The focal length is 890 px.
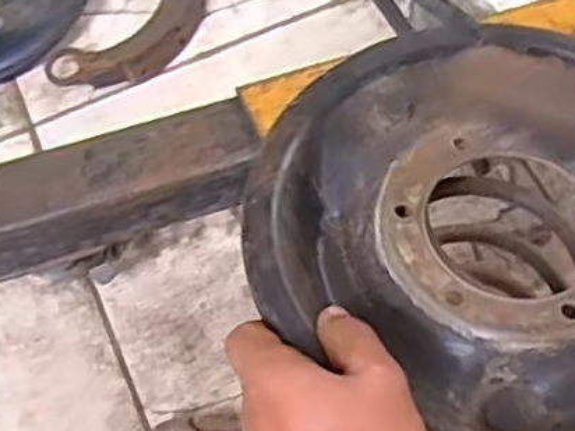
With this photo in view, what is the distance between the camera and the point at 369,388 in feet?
1.192

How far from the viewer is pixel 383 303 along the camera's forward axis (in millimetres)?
443

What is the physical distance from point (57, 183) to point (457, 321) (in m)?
0.344

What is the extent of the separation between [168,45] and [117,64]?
0.168ft

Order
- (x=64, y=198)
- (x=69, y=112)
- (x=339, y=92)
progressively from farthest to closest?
(x=69, y=112) → (x=64, y=198) → (x=339, y=92)

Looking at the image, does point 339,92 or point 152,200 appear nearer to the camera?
point 339,92

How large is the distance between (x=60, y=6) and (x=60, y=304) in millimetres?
305

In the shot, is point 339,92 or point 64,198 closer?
point 339,92

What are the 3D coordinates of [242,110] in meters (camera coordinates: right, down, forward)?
(-0.033, -0.078, 0.675)

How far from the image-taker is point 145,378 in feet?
2.485

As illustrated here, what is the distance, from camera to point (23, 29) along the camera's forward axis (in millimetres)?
896

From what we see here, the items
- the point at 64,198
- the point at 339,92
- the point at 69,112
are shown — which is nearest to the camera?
the point at 339,92

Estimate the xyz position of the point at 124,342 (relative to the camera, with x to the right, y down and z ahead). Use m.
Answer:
(-0.139, 0.110, 0.774)

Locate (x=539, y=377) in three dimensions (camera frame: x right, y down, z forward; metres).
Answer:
(0.120, 0.077, 0.415)

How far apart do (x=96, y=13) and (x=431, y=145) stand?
1.780 ft

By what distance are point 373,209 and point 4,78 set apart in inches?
21.74

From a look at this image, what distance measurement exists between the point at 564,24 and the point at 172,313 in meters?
0.402

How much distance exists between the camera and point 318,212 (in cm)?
48.0

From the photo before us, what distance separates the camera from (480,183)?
1.814 ft

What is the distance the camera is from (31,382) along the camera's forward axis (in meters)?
0.767

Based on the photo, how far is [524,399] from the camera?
16.37 inches

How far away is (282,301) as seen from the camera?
0.421 metres
